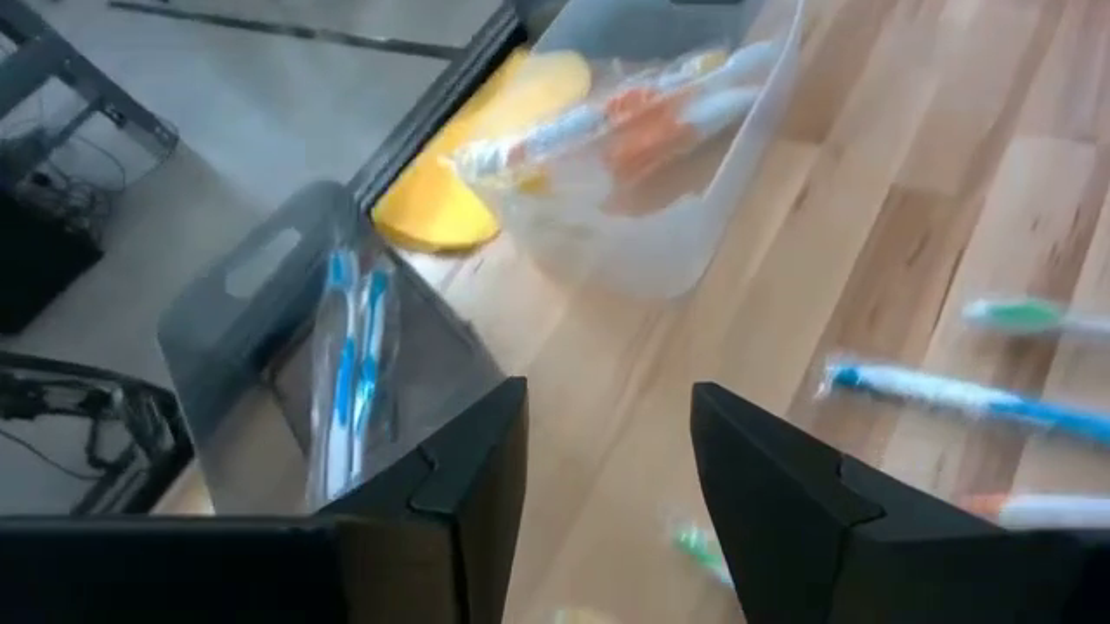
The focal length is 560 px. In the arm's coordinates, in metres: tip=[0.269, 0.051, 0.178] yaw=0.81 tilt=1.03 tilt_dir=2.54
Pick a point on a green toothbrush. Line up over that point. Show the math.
Green toothbrush: at (696, 539)
Where the gripper would land: (686, 597)
Gap right in the image ≈ 0.008 m
Gap up in the image ≈ 0.022 m
Image right, in the arm's axes = (cos(yaw), sin(yaw)) = (cos(0.81), sin(0.81)) = (0.689, 0.724)
Image up, in the arm's axes = (-sin(yaw), cos(yaw)) = (-0.724, 0.689)
Move = gap right × image right + gap up × image up = 0.008 × (0.689, 0.724) + 0.022 × (-0.724, 0.689) = (-0.010, 0.021) m
Target = tip + move = (0.269, 0.051) + (-0.010, 0.021) = (0.259, 0.072) m
Length of the move = √((-0.010)² + 0.021²) = 0.023 m
Lined up before moving (within 0.02 m)? 0.023 ≥ 0.02, so no
